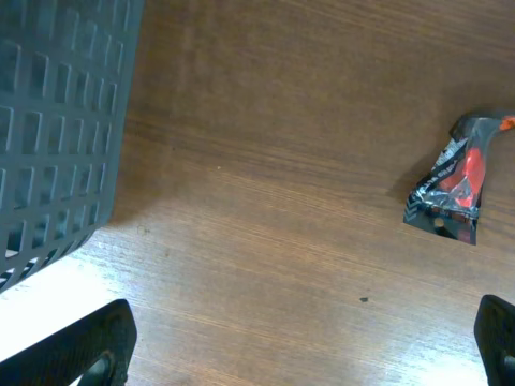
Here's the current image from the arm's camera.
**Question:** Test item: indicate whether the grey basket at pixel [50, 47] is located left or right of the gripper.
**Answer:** Left.

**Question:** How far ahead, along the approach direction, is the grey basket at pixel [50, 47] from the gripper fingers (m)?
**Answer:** 0.173 meters.

